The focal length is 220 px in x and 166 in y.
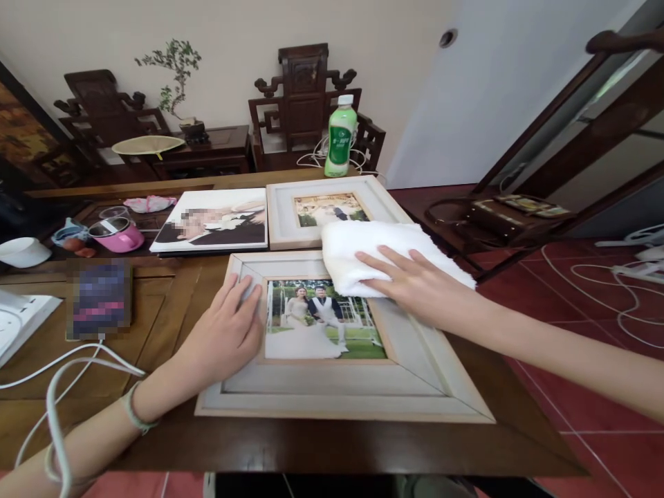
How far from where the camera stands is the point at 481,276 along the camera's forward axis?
1350mm

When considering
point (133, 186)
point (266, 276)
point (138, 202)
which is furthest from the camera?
point (133, 186)

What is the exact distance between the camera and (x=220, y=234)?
1.184 ft

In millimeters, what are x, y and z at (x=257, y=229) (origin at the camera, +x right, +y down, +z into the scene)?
(-134, -49, 388)

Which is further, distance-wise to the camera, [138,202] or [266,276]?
[138,202]

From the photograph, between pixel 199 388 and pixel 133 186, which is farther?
pixel 133 186

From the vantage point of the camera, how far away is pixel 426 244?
1.216 feet

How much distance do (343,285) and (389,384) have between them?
13.2cm

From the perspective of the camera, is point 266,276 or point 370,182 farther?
point 370,182

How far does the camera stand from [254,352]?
0.717 feet

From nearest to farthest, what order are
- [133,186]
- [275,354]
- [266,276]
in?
[275,354] < [266,276] < [133,186]

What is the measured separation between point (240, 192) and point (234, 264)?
26.5cm

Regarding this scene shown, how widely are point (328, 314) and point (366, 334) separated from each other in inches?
2.01

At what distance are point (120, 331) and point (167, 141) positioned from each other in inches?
45.35

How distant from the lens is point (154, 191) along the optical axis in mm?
592

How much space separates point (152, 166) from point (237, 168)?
0.390 m

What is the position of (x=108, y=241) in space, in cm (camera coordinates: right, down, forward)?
(-44.6, -2.3, 35.1)

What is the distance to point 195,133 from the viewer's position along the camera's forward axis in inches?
36.80

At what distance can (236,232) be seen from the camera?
1.222 ft

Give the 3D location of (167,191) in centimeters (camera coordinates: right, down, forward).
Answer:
(-50.1, -24.1, 58.9)

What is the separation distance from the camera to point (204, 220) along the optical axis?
0.389m

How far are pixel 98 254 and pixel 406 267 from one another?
2.067 feet

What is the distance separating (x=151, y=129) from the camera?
106.0 cm
